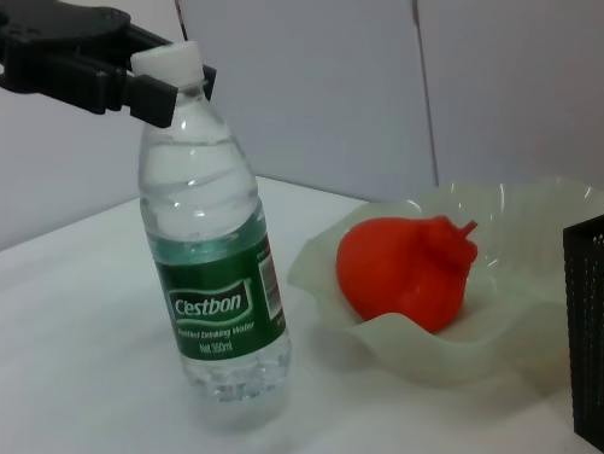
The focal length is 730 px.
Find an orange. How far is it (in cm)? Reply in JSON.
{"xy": [408, 272], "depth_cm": 45.5}
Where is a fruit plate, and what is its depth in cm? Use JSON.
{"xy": [468, 355], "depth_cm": 37.4}
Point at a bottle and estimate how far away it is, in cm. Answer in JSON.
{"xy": [223, 296], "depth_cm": 38.0}
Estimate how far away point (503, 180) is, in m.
0.56
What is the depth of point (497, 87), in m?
0.53
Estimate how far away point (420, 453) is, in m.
0.38
